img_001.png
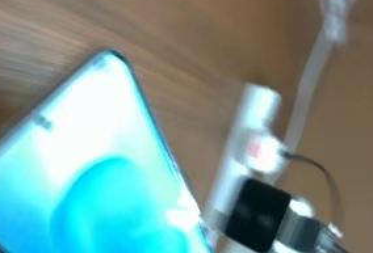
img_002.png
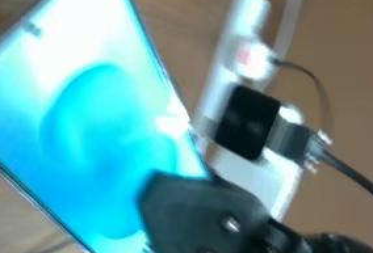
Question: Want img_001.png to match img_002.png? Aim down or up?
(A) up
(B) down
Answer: (B) down

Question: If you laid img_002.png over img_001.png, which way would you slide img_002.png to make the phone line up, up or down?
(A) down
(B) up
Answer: (A) down

